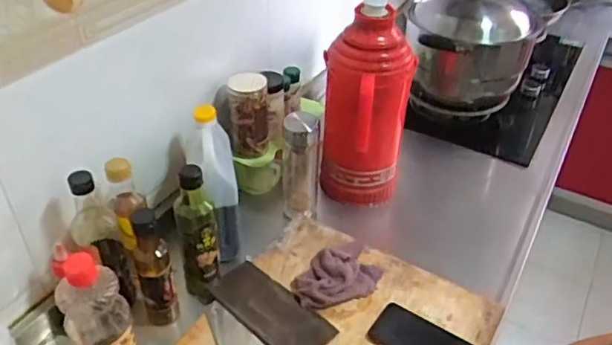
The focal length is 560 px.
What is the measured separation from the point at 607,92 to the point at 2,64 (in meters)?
1.73

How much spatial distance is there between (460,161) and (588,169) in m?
0.98

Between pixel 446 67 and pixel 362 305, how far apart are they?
1.900 ft

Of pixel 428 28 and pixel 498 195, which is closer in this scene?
pixel 428 28

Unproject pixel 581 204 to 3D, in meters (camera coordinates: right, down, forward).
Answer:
(1.055, 0.124, 2.139)

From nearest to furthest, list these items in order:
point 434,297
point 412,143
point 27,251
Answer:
point 27,251
point 434,297
point 412,143

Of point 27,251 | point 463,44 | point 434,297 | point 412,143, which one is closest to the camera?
point 27,251

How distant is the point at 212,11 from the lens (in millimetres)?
967

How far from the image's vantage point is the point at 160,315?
2.752 feet

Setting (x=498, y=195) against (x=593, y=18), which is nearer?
(x=498, y=195)

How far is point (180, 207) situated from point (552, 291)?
174.4 cm

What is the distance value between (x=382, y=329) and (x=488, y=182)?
0.59 m

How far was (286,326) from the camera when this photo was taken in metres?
0.80

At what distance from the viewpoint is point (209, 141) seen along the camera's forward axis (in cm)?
85.2

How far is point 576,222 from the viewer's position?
7.119ft

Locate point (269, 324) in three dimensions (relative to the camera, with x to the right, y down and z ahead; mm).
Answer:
(-52, 219, 805)

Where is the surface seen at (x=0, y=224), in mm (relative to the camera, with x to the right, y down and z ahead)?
(-399, 67, 728)

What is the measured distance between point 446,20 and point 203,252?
72.6cm

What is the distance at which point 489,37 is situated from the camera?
1179mm

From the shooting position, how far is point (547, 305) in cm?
206.4

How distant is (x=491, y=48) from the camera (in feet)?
3.83

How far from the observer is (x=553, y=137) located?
4.642ft

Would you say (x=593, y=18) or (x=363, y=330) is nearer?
(x=363, y=330)
